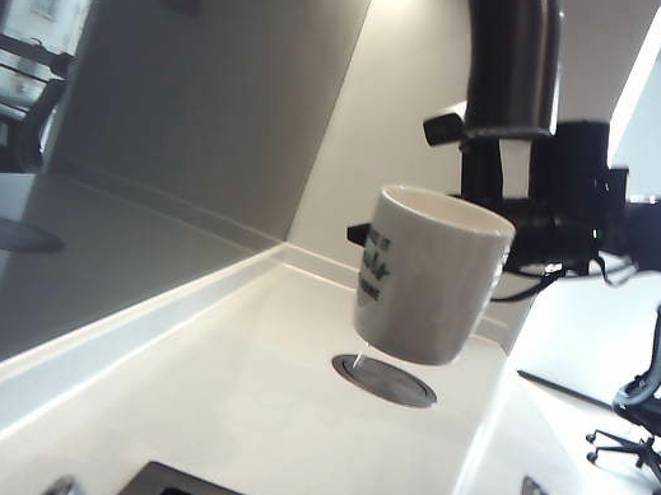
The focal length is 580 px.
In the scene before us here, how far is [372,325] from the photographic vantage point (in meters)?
0.362

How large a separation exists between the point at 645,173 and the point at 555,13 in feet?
12.891

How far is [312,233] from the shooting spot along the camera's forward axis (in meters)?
1.371

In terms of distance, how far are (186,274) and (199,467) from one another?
13.49 inches

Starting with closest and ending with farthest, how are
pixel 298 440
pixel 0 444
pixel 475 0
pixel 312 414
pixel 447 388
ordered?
1. pixel 475 0
2. pixel 0 444
3. pixel 298 440
4. pixel 312 414
5. pixel 447 388

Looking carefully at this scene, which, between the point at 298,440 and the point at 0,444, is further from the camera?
the point at 298,440

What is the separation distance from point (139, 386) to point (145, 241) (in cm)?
15.1

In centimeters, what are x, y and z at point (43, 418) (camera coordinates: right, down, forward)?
(-23.8, 14.2, 48.9)

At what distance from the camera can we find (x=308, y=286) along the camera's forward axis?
1.257 metres

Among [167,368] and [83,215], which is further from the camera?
[167,368]

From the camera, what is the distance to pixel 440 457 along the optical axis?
25.84 inches

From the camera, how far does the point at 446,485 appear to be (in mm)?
595

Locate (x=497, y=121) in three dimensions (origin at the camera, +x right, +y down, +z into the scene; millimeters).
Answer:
(43, -32, 148)

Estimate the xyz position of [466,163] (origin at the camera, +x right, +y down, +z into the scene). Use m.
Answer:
(0.112, -0.069, 0.474)

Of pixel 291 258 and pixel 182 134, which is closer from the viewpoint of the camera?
pixel 182 134

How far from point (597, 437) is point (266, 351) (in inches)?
123.31

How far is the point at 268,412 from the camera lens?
62.4 centimetres

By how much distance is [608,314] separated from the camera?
11.986ft

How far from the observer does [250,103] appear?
0.786 meters

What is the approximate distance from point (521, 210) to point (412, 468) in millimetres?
309

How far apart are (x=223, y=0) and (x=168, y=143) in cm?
15.5

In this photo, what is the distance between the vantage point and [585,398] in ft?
12.236

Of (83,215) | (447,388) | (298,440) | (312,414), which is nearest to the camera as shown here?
(83,215)
